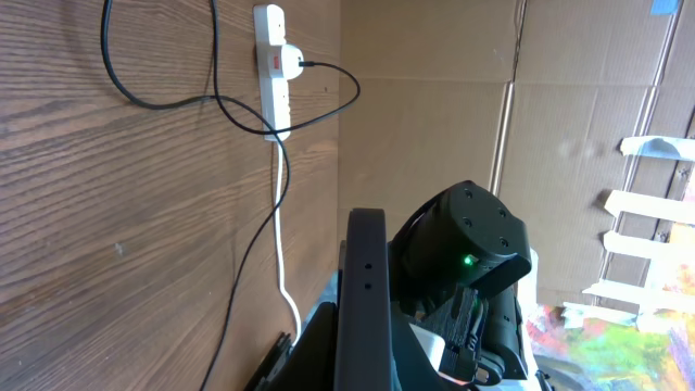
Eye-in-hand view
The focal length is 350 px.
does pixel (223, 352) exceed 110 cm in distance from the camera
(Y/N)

N

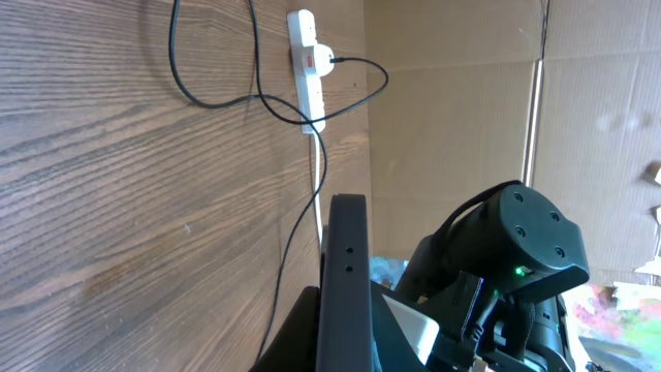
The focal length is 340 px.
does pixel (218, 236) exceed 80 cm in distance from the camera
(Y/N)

N

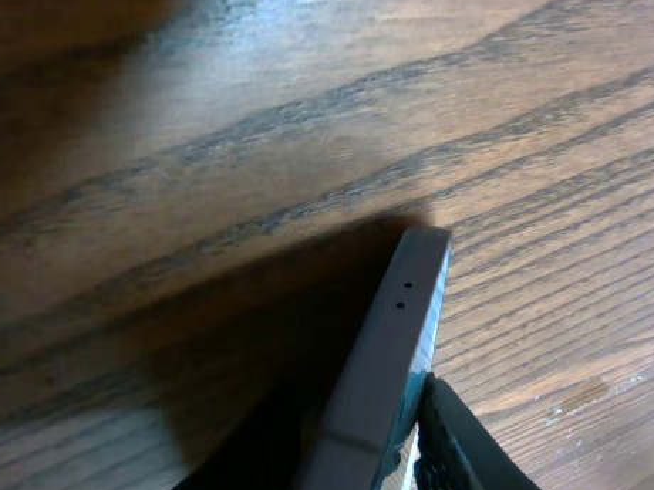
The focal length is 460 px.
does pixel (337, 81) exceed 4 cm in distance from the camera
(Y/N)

Y

